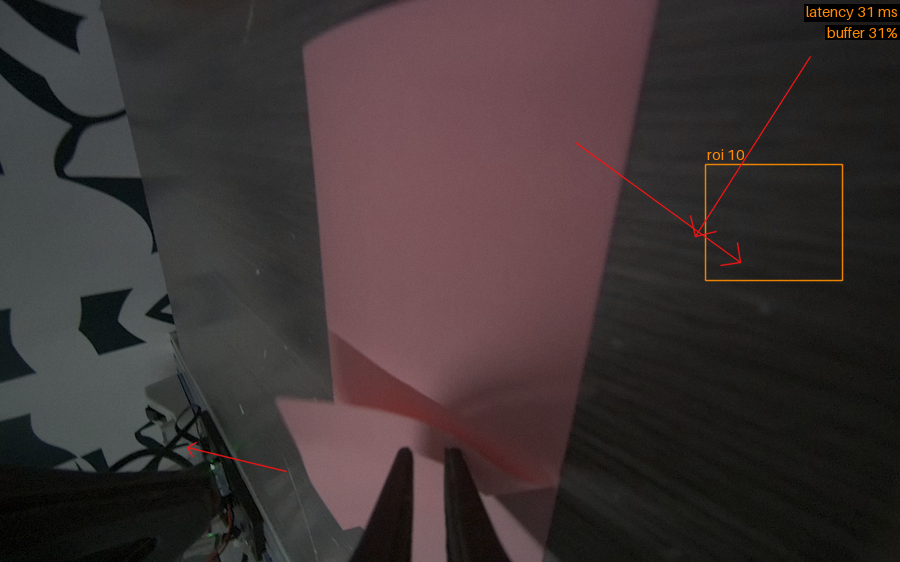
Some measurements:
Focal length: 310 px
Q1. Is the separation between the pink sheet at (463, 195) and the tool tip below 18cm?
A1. Yes.

